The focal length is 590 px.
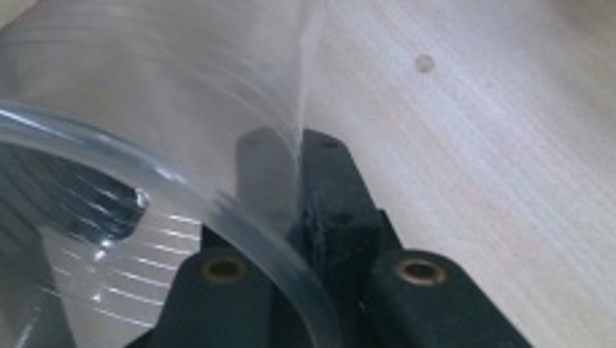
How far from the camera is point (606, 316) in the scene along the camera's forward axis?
0.154m

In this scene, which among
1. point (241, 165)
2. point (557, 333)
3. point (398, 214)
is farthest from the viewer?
point (398, 214)

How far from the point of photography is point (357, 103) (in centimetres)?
19.6

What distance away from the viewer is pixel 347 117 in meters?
0.195

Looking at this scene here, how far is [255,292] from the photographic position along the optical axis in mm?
67

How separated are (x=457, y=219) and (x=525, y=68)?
50mm

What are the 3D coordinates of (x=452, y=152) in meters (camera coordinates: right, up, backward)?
(0.042, 0.007, -0.180)

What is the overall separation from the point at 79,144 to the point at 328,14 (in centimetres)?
15.6

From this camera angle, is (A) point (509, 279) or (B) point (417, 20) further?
(B) point (417, 20)

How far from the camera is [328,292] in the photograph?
8.1cm

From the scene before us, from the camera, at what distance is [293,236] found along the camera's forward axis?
0.276ft

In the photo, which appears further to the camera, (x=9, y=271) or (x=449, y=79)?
(x=449, y=79)

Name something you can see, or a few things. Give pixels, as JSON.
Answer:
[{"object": "clear plastic cup", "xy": [109, 155]}]

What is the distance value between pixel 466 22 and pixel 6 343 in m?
0.161

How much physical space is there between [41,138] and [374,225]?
0.147 feet

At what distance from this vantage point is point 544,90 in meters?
0.177

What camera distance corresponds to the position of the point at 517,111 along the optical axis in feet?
0.583

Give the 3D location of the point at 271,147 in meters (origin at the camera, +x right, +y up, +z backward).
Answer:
(-0.006, 0.004, -0.092)
